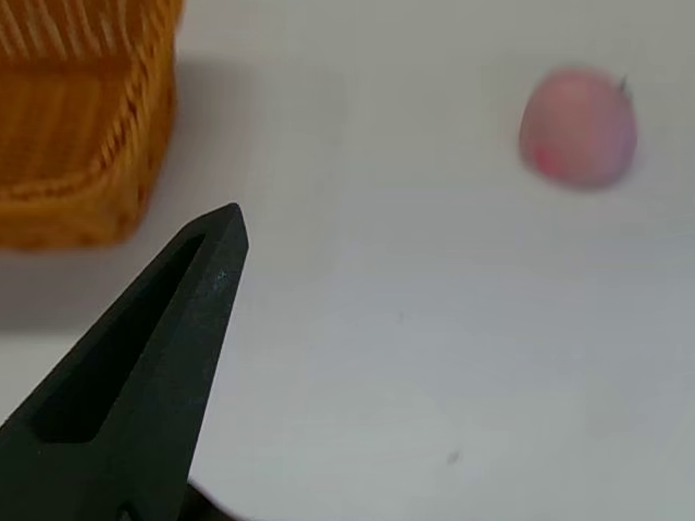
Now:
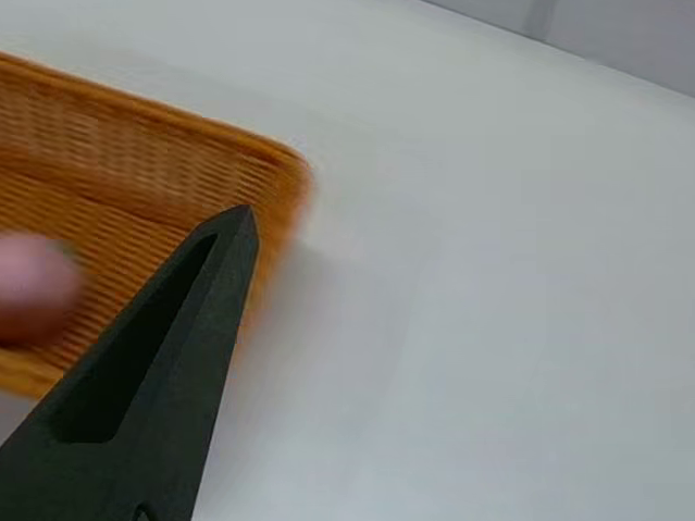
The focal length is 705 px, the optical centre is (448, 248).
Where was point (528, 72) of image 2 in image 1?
out of view
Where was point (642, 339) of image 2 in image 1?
[599, 37]
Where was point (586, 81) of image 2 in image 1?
out of view
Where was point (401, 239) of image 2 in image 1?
[323, 21]
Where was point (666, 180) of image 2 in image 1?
out of view
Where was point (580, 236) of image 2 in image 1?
out of view
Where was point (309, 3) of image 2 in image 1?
out of view
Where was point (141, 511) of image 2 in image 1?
on the gripper
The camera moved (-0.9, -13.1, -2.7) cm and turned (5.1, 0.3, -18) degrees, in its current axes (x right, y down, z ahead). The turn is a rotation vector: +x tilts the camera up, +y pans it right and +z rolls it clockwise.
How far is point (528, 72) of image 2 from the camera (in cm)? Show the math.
Same point in image 1: out of view, so can't triangulate
Depth by eye ≈ 67.5 cm
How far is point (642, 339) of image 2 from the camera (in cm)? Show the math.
Same point in image 1: (599, 37)
Lens distortion: small
Without the rotation = (599, 37) rotated by (-5.1, -0.3, 18) degrees = (639, 158)
Shift in y = 158 − 339 = -181 px
Pixels from centre = 158 − 248 = -90 px
Depth = (focal length × move down − pixels from centre × move ahead) ÷ shift = (705 × (-13.1) − (-90) × (-2.7)) ÷ (-181) = (-9235.5 − 243) ÷ (-181) = -9478.5 ÷ (-181) = 52.4 cm
